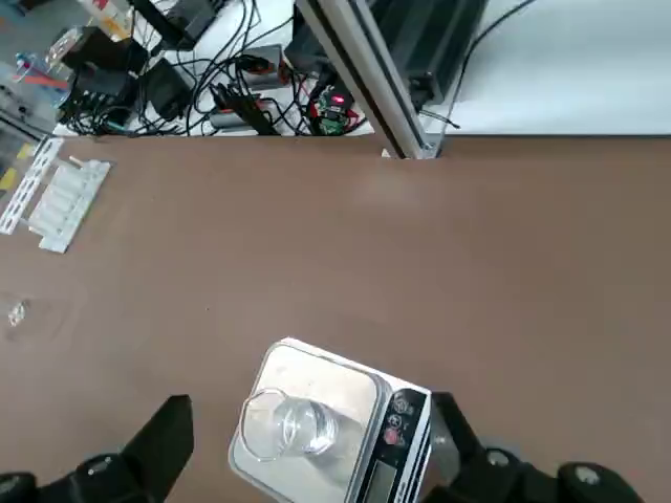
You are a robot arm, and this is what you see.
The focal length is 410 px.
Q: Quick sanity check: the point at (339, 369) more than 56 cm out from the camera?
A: no
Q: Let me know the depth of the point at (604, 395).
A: 32.9 cm, roughly.
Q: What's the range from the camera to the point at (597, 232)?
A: It's roughly 37.9 cm from the lens.
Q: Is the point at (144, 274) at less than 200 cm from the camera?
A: yes
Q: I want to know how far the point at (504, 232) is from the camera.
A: 42.1 cm or so.
